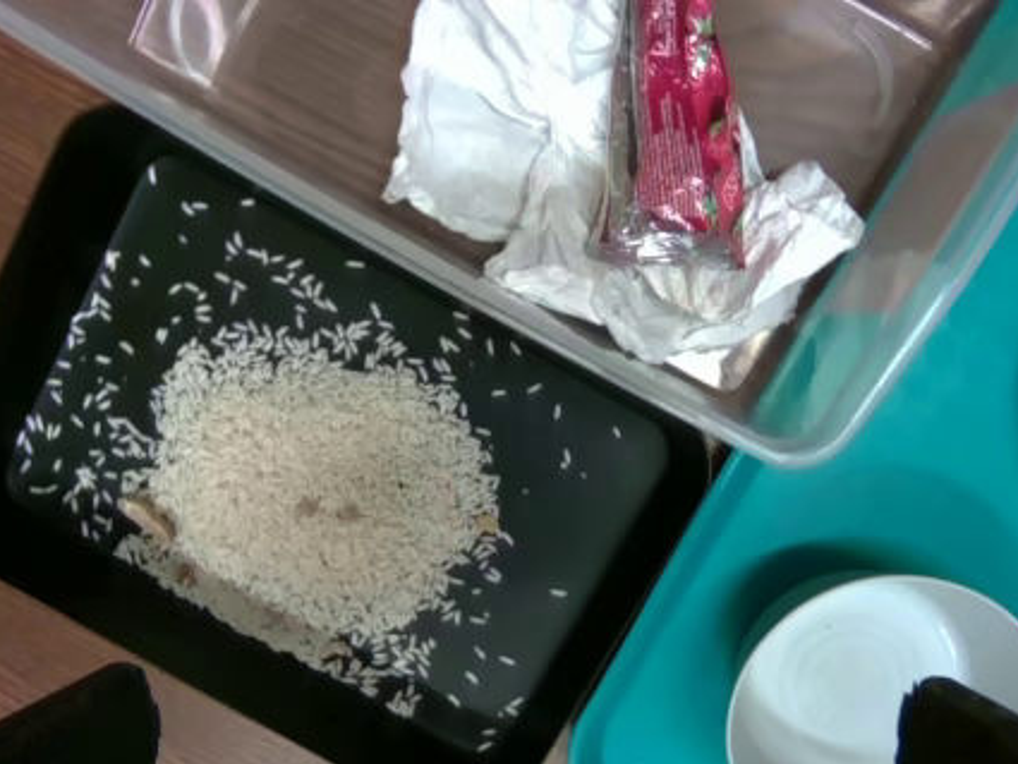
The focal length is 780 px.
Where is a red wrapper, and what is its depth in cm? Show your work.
Pixel: (669, 207)
Edge pixels: (611, 134), (738, 134)
Apparent size = 738 - 611 = 127 px
True size ≈ 4.3 cm
Depth = focal length × true size / apparent size = 780 × 4.3 / 127 = 26.4 cm
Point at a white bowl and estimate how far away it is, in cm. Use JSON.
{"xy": [894, 631], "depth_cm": 32.2}
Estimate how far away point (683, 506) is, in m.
0.314
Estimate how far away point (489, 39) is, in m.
0.285
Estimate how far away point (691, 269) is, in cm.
27.2
